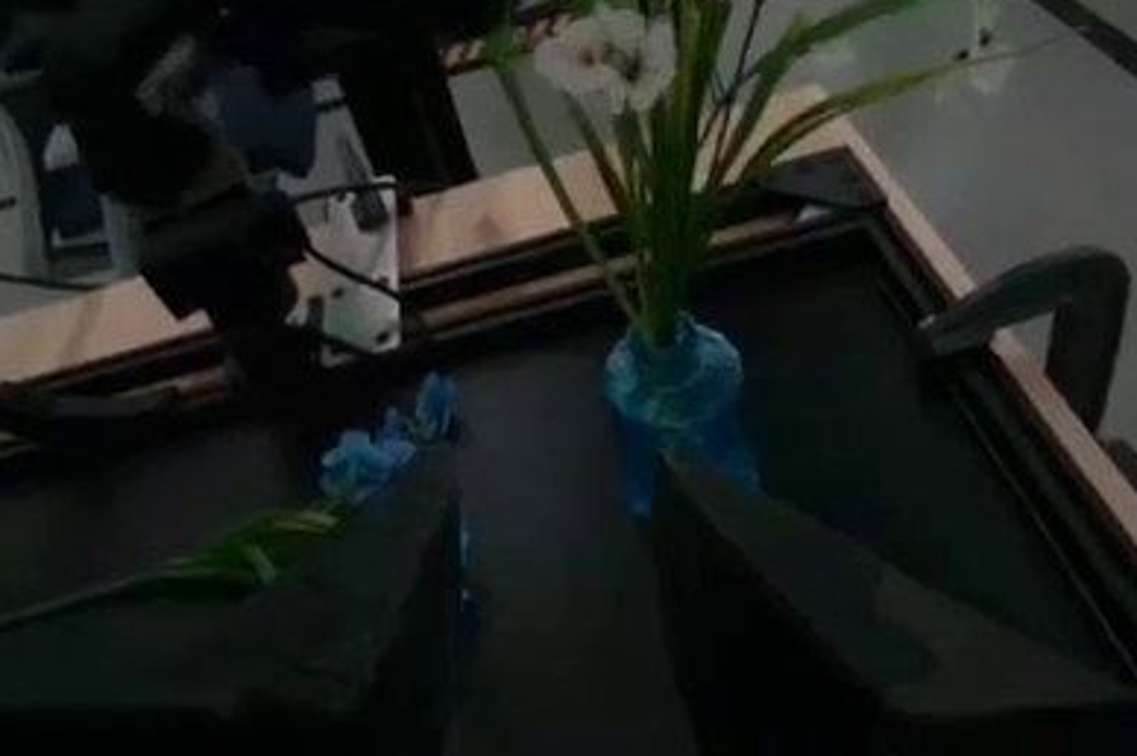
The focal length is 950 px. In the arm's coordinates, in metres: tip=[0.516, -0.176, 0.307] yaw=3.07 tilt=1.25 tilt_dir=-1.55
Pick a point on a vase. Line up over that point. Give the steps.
Vase: pixel (678, 391)
Going straight down, the gripper lands: below the image
Gap right in the image: about 0.020 m
Gap up in the image: about 0.220 m
Image right, in the arm's axes = (cos(yaw), sin(yaw)) = (cos(3.07), sin(3.07)) = (-0.997, 0.072)
Image up, in the arm's axes = (-sin(yaw), cos(yaw)) = (-0.072, -0.997)
Move = gap right * image right + gap up * image up = 0.020 * (-0.997, 0.072) + 0.220 * (-0.072, -0.997) = (-0.036, -0.218) m
New position = tip + move = (0.516, -0.176) + (-0.036, -0.218) = (0.480, -0.394) m
Distance to move = sqrt((-0.036)^2 + (-0.218)^2) = 0.221 m
Already lined up (within 0.02 m)? 0.221 >= 0.02, so no
